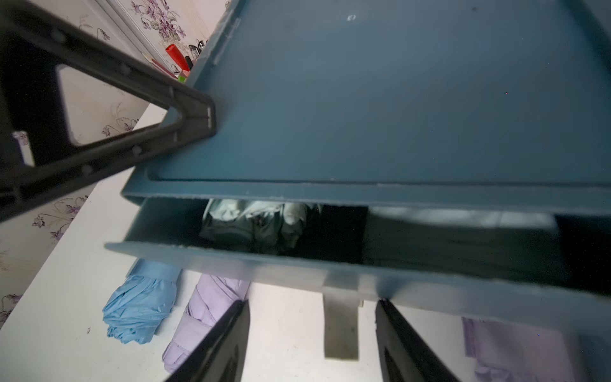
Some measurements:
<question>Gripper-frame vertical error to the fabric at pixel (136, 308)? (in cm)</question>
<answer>The gripper's vertical error to the fabric at pixel (136, 308), expressed in its own frame, is 15.4 cm down.</answer>
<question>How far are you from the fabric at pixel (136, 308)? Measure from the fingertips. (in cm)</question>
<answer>The fingertips are 28.7 cm from the fabric at pixel (136, 308).</answer>
